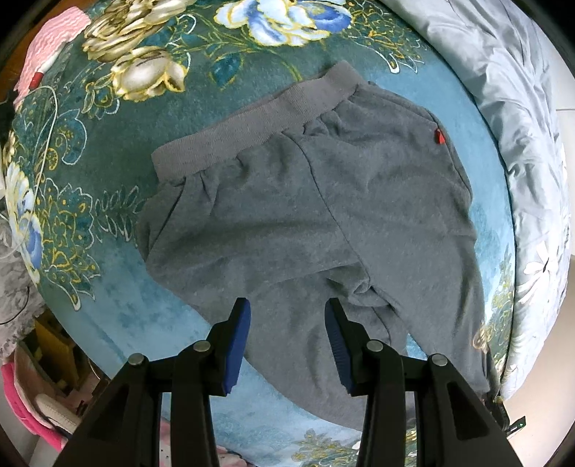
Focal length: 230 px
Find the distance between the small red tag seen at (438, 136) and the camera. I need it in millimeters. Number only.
204
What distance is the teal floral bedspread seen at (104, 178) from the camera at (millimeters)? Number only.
184
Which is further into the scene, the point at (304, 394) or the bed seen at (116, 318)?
point at (304, 394)
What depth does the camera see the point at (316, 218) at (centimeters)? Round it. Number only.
20
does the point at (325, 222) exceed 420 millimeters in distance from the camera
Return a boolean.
false
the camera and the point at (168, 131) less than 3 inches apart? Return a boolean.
false
